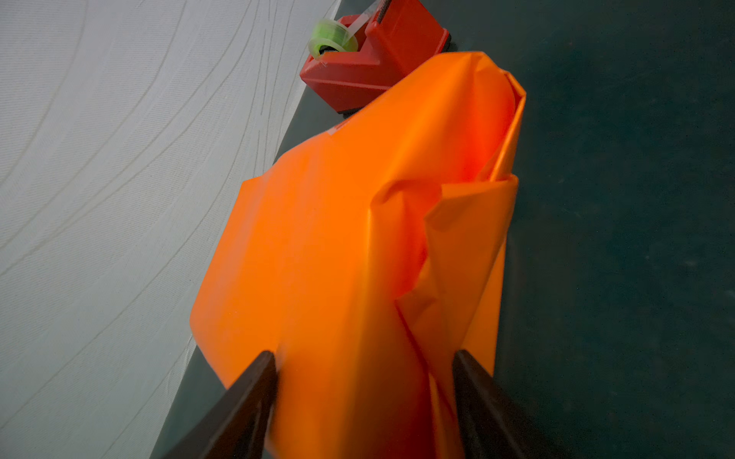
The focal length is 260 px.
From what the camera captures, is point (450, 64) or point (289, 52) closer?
point (450, 64)

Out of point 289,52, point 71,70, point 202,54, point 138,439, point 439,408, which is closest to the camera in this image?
point 439,408

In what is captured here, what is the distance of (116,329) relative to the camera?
13.81 inches

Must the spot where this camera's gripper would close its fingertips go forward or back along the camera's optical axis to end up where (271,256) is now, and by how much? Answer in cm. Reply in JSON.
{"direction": "forward", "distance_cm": 3.8}

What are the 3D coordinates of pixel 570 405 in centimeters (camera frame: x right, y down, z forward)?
(7.5, 6.2, 9.3)

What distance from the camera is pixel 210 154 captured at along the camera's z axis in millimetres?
428

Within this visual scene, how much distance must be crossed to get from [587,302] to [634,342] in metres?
0.016

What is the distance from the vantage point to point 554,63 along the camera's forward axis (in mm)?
147

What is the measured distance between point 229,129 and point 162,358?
1.157 feet

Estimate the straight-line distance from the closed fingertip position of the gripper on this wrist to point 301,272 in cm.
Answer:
4.0

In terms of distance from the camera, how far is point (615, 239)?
3.96 inches

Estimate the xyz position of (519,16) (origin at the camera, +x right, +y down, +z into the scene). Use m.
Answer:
(0.110, -0.134, 0.179)

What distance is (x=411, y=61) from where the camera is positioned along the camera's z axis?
207 mm

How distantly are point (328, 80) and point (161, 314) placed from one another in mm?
390

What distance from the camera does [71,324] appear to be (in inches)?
12.82

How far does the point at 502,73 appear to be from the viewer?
92 millimetres

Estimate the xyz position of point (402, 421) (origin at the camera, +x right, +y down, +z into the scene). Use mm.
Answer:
(12, 52, 72)

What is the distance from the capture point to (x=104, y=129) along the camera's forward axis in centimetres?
34.7

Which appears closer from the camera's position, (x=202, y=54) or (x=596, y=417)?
(x=596, y=417)

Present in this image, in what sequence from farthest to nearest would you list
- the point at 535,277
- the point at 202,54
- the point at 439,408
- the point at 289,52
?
the point at 289,52, the point at 202,54, the point at 535,277, the point at 439,408

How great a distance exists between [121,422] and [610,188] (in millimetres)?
565

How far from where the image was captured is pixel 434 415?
7.8cm

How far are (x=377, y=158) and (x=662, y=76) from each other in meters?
0.130

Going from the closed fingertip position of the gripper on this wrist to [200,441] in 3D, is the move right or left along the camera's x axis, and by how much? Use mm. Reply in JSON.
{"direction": "left", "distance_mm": 33}

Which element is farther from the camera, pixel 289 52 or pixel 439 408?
pixel 289 52

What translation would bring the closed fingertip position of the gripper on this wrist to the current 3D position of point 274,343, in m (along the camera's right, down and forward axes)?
(-0.033, -0.006, 0.007)
